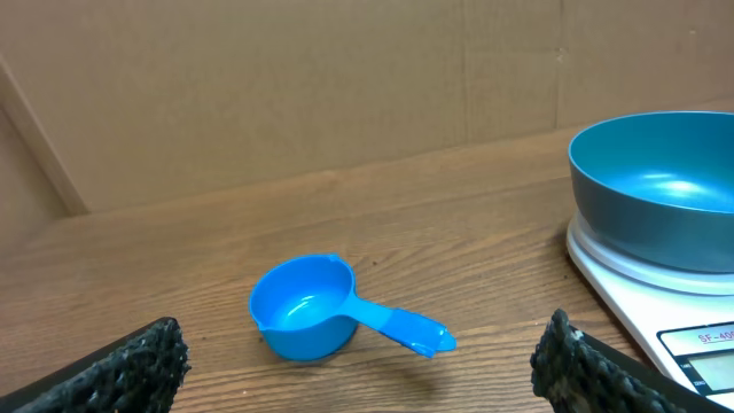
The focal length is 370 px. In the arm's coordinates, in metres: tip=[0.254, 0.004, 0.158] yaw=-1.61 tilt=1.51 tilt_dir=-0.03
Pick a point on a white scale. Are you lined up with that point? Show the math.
White scale: pixel (671, 304)
Spot straight below the gripper: below the picture
Gap right in the picture ≈ 0.190 m
Gap up in the picture ≈ 0.124 m
Picture right, in the arm's axes = (cos(yaw), sin(yaw)) = (cos(-1.61), sin(-1.61)) = (-0.039, -0.999)
Picture up, in the arm's axes = (-sin(yaw), cos(yaw)) = (0.999, -0.039)
Move = gap right * picture right + gap up * picture up = 0.190 * (-0.039, -0.999) + 0.124 * (0.999, -0.039) = (0.116, -0.195) m
Goal = tip + move = (0.254, 0.004) + (0.116, -0.195) = (0.370, -0.191) m
Length of the move = sqrt(0.116^2 + (-0.195)^2) = 0.227 m
Lined up (within 0.02 m)? 0.227 >= 0.02, so no
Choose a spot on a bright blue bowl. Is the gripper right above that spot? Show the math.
Bright blue bowl: pixel (650, 160)
Spot straight below the gripper: below the picture
Gap right in the picture ≈ 0.249 m
Gap up in the picture ≈ 0.255 m
Picture right, in the arm's axes = (cos(yaw), sin(yaw)) = (cos(-1.61), sin(-1.61)) = (-0.039, -0.999)
Picture up, in the arm's axes = (-sin(yaw), cos(yaw)) = (0.999, -0.039)
Move = gap right * picture right + gap up * picture up = 0.249 * (-0.039, -0.999) + 0.255 * (0.999, -0.039) = (0.245, -0.259) m
Goal = tip + move = (0.254, 0.004) + (0.245, -0.259) = (0.499, -0.255) m
Length of the move = sqrt(0.245^2 + (-0.259)^2) = 0.357 m
Lined up (within 0.02 m)? 0.357 >= 0.02, so no
